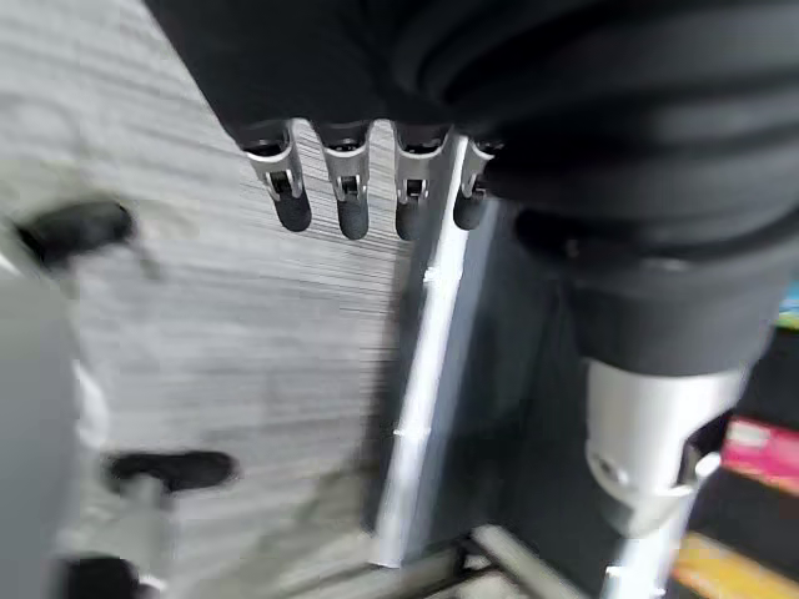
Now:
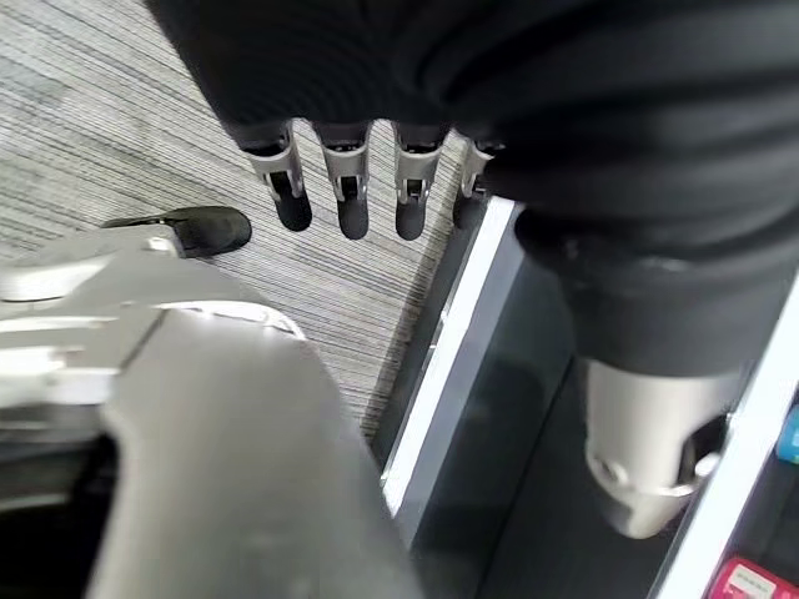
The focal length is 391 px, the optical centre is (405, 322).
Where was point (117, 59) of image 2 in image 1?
[51, 62]
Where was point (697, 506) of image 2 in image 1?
hidden
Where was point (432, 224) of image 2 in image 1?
hidden
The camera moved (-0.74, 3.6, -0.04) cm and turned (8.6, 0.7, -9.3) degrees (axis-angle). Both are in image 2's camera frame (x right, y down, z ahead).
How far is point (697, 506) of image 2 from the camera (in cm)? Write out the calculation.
Match in image 1: hidden, so can't triangulate
Depth ≈ 36.2 cm
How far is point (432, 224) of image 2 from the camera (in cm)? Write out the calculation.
Match in image 1: hidden, so can't triangulate
Depth ≈ 75.1 cm
